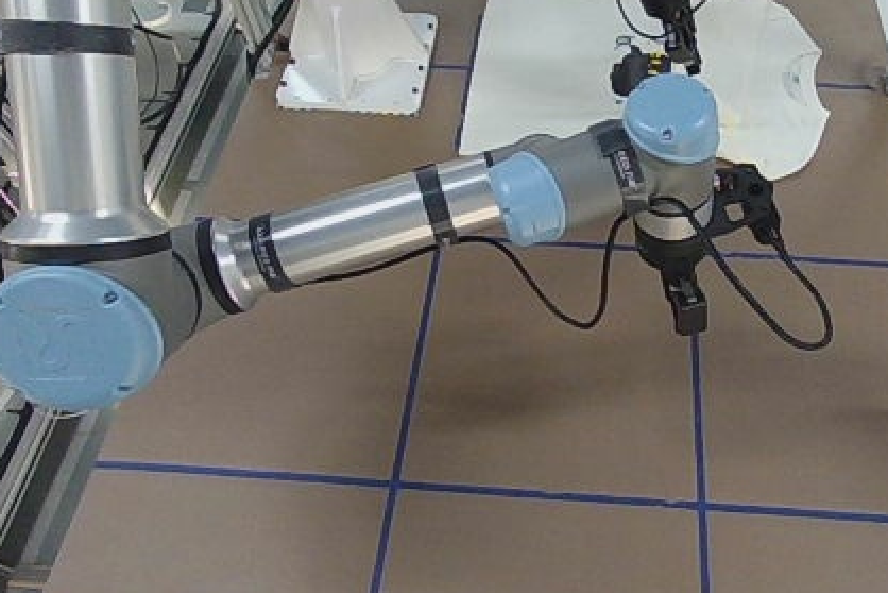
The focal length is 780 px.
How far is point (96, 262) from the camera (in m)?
0.57
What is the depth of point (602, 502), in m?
1.01
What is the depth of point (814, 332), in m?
1.15
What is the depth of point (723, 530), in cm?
98.8
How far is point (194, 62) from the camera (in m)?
2.55
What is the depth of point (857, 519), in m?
1.00
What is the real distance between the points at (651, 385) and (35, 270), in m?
0.77
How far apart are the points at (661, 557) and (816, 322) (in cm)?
42.9
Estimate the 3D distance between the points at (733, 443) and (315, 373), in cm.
59.0
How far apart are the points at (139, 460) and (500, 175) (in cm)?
72.4
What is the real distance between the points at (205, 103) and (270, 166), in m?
1.39
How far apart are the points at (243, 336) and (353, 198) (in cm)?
50.9
